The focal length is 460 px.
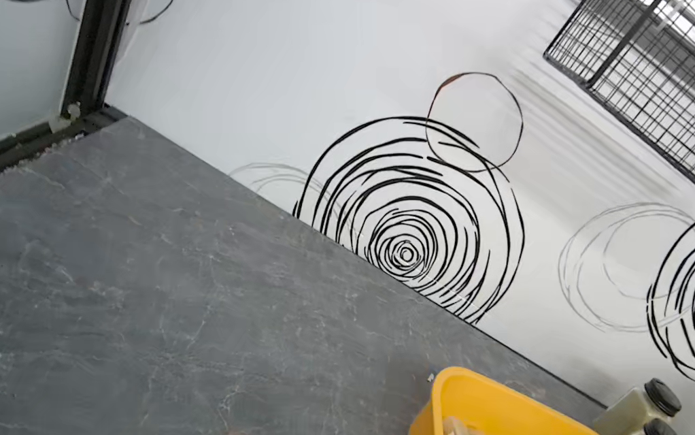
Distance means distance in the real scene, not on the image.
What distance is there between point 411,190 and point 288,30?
23.7 cm

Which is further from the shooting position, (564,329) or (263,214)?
(564,329)

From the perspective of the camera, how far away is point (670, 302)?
1.960 feet

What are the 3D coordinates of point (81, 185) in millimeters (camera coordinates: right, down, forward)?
(-241, -27, 450)

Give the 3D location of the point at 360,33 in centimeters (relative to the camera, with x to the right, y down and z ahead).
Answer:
(1.8, -20.1, 53.4)

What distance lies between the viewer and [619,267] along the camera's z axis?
591 millimetres

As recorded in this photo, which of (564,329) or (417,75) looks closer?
(417,75)

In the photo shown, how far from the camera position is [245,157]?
61.4cm

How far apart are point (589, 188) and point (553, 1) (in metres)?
0.220

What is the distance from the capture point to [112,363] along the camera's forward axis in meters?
0.340

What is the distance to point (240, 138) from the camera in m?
0.606

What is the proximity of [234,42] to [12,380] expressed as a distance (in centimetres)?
39.5

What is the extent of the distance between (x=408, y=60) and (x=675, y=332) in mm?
526

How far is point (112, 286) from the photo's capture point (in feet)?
1.267

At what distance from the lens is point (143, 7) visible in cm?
56.4

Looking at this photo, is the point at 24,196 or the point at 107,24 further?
the point at 107,24

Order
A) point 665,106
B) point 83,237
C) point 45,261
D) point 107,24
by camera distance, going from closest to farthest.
point 45,261 → point 83,237 → point 665,106 → point 107,24

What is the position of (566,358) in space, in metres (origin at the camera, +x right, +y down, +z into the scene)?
(0.333, 0.200, 0.659)

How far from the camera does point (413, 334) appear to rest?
1.751 feet

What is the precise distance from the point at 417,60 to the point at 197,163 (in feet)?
0.939

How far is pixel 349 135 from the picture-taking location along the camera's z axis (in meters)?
0.584

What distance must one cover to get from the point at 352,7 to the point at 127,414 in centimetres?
43.0

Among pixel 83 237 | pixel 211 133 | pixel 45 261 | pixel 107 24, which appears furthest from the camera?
pixel 211 133
